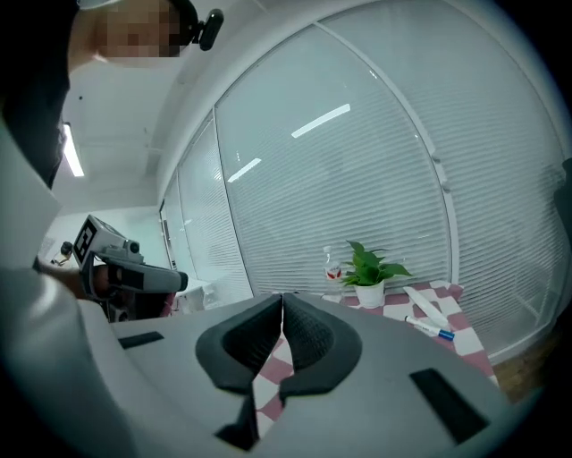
Work out whether pixel (370, 216) or pixel (177, 255) is the more distant one.
pixel (177, 255)
quick q: pixel (257, 231) under 52 centimetres from the cam? Reply YES or NO.
NO
What depth would a depth sensor at the camera report for pixel (243, 233)? Roughly is fine.
88 centimetres
